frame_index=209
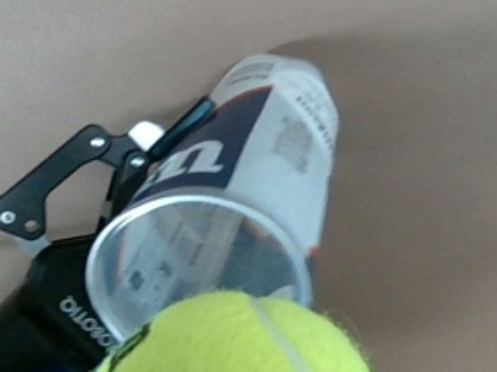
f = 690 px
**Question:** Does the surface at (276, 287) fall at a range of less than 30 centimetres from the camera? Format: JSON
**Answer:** {"estimate": true}

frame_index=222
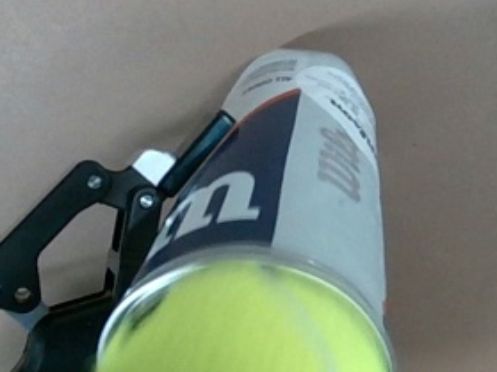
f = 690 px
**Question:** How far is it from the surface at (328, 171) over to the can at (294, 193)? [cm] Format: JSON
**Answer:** {"estimate_cm": 2.4}

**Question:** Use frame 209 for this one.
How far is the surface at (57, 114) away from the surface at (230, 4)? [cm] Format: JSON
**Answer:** {"estimate_cm": 13.5}

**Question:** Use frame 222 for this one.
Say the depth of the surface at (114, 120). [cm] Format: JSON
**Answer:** {"estimate_cm": 38.0}

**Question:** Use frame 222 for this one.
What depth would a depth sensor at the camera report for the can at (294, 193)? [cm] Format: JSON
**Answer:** {"estimate_cm": 18.5}

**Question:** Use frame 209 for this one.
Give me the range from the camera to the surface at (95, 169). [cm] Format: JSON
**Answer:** {"estimate_cm": 45.4}

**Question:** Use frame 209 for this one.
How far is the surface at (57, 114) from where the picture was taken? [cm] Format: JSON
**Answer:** {"estimate_cm": 44.9}

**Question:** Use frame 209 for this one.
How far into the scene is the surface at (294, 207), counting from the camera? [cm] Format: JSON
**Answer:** {"estimate_cm": 24.0}

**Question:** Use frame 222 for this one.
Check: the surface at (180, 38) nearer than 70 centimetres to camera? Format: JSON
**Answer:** {"estimate": true}

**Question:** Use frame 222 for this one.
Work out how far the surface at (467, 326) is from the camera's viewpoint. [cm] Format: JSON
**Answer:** {"estimate_cm": 39.9}

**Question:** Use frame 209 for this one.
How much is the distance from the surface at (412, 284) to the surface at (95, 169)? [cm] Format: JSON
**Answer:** {"estimate_cm": 22.0}

